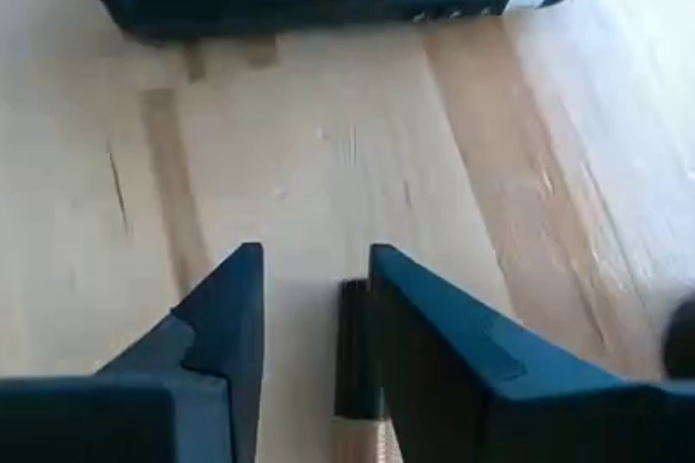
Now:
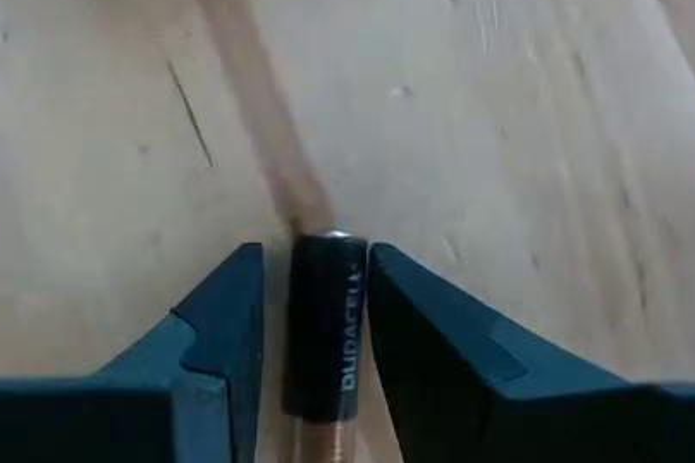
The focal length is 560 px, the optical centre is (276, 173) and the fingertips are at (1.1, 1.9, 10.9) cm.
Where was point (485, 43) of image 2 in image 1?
[343, 169]
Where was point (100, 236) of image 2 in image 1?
[27, 269]
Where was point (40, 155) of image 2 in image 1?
out of view
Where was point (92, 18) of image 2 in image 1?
[56, 101]
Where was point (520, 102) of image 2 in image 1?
[363, 215]
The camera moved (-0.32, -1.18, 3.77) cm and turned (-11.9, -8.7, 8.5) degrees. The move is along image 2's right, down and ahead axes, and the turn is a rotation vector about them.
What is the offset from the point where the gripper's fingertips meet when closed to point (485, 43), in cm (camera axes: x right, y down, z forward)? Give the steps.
In image 1: (343, 169)
Lens distortion: small
With the camera's turn undone = (343, 169) rotated by (11.9, 8.7, -8.5) degrees = (424, 32)
Disparity in x = 424 - 485 = -61 px
Pixels from centre = 424 - 276 = 148 px
Depth = (focal length · move right - pixels from centre · move ahead) / disparity = (560 · (-0.32) - 148 · 3.77) / (-61) = (-179.2 - 557.96) / (-61) = -737.16 / (-61) = 12.1 cm
Right of the camera = (x - centre x) · depth / focal length = (485 - 276) · 12.1 / 560 = 4.5 cm
Down from the camera = (y - centre y) · depth / focal length = (43 - 173) · 12.1 / 560 = -2.8 cm
From the fingertips = (right, down, depth) - fingertips = (4.5, -2.8, 12.1) - (1.1, 1.9, 10.9) = (3.4, -4.7, 1.2) cm
Would closing now pinch that exact spot? no
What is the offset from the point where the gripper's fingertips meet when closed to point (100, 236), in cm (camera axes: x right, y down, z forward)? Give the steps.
In image 1: (27, 269)
Lens distortion: small
With the camera's turn undone = (27, 269) rotated by (11.9, 8.7, -8.5) degrees = (134, 177)
Disparity in y = 177 - 236 = -59 px
Pixels from centre = 177 - 173 = 4 px
Depth = (focal length · move down - pixels from centre · move ahead) / disparity = (560 · (-1.18) - 4 · 3.77) / (-59) = (-660.8 - 15.08) / (-59) = -675.88 / (-59) = 11.5 cm
Right of the camera = (x - centre x) · depth / focal length = (100 - 276) · 11.5 / 560 = -3.6 cm
Down from the camera = (y - centre y) · depth / focal length = (236 - 173) · 11.5 / 560 = 1.3 cm
From the fingertips = (right, down, depth) - fingertips = (-3.6, 1.3, 11.5) - (1.1, 1.9, 10.9) = (-4.7, -0.6, 0.6) cm
Would closing now pinch that exact spot? maybe
